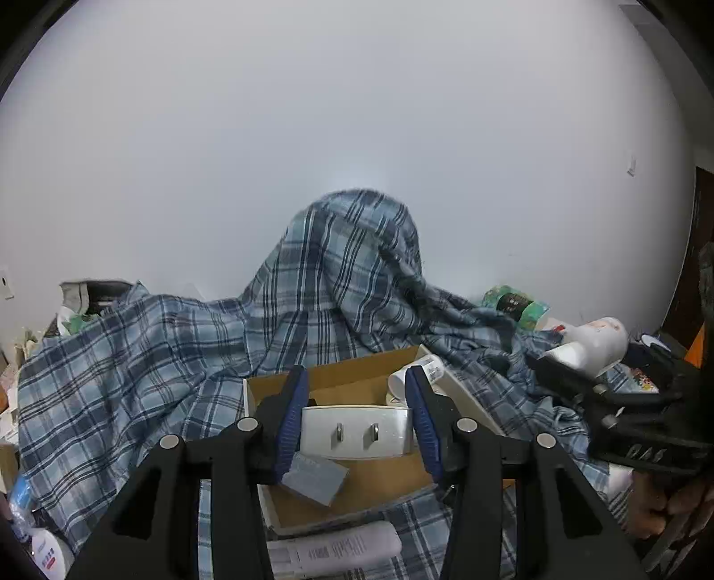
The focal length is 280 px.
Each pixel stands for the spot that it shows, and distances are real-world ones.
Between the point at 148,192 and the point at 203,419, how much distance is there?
14.62 inches

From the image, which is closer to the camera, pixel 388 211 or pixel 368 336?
pixel 388 211

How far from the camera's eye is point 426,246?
516mm

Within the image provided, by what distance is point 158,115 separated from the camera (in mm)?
281

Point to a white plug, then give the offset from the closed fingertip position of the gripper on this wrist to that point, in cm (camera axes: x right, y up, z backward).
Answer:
(355, 432), offset (0.0, -1.1, 4.3)

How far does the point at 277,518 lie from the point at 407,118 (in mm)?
572

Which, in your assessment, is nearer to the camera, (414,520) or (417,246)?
(414,520)

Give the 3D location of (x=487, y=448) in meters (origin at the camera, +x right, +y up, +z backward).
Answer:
(0.036, -0.041, -0.062)

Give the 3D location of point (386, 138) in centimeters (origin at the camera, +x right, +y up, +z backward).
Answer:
(5.0, 27.5, -40.5)

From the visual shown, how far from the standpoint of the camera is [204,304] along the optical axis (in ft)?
1.23

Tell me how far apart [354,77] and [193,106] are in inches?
10.55

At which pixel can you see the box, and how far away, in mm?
(357, 377), 349 mm

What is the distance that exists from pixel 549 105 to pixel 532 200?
0.27 m

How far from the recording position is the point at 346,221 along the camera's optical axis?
12.50 inches

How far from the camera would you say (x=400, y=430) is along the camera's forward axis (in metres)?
0.09

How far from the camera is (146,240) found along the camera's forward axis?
0.37 metres

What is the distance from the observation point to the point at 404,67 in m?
0.34

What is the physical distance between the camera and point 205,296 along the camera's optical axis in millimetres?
444

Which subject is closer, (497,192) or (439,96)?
(439,96)
